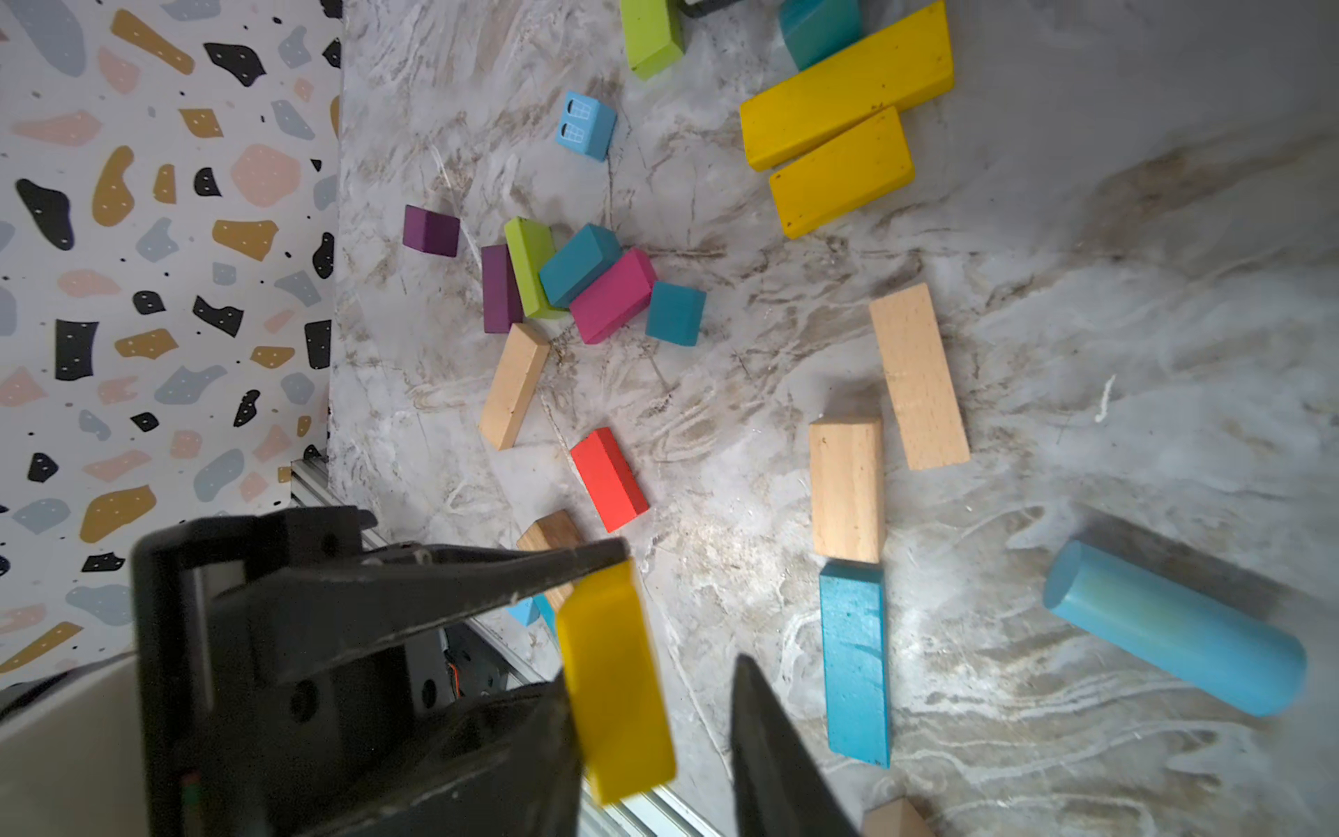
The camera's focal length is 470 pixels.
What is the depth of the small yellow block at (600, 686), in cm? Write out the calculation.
True size ≈ 1.4 cm
Edges: (568, 693), (656, 674)
Size in the image = √((656 - 568)² + (693 - 674)²) = 90 px
Distance = focal length · true size / size in the image = 470 · 1.4 / 90 = 7.3 cm
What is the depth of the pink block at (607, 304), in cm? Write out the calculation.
True size ≈ 6.3 cm
Edges: (579, 331), (651, 265)
Size in the image = √((651 - 579)² + (331 - 265)²) = 98 px
Distance = focal length · true size / size in the image = 470 · 6.3 / 98 = 30.2 cm
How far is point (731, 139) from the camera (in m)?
0.256
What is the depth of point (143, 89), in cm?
40.9
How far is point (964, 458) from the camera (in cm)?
20.2
